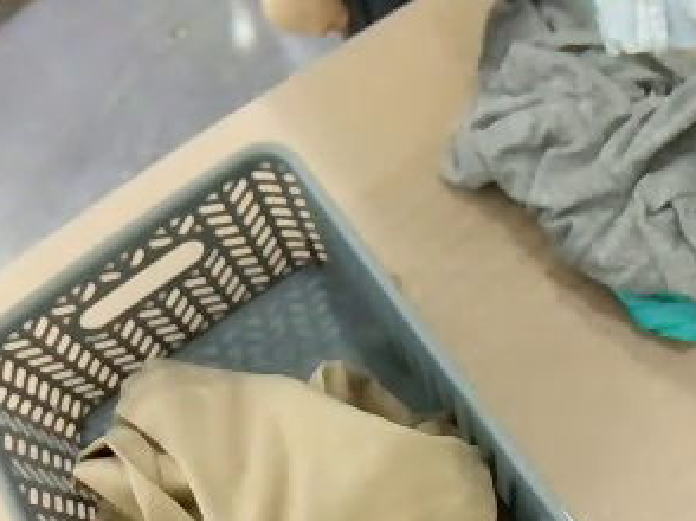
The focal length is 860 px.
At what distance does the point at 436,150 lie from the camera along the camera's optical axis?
577 mm

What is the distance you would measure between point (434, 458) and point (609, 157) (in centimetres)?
21.0

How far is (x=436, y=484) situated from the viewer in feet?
1.20

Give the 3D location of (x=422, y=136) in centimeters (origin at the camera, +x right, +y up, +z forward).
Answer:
(5.1, 8.5, 58.4)

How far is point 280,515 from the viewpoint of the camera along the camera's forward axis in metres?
0.37

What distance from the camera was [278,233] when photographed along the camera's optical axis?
51.2 cm

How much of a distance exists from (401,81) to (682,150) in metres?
0.22

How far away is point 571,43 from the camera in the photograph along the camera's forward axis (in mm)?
521

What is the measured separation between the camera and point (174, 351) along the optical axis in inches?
21.57

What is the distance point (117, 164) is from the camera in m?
1.72

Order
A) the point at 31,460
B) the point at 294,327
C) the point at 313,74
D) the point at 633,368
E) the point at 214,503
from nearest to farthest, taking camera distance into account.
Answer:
the point at 214,503, the point at 31,460, the point at 633,368, the point at 294,327, the point at 313,74

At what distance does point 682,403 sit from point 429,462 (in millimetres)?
191

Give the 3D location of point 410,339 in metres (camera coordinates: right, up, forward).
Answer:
(0.030, -0.038, 0.414)

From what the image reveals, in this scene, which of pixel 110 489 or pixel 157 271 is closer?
pixel 110 489

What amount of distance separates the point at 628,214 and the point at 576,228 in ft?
0.11

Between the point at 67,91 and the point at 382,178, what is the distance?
57.63 inches

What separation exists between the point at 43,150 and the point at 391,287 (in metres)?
1.56

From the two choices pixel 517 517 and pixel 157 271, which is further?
pixel 157 271

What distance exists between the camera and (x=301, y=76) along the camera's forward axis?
62.8 cm

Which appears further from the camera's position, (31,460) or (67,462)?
(67,462)

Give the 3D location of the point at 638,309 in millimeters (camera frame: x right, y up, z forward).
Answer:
(167, -27, 476)

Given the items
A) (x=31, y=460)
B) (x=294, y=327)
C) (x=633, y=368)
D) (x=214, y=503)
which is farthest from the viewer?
(x=294, y=327)

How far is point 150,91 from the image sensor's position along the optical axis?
1783 mm
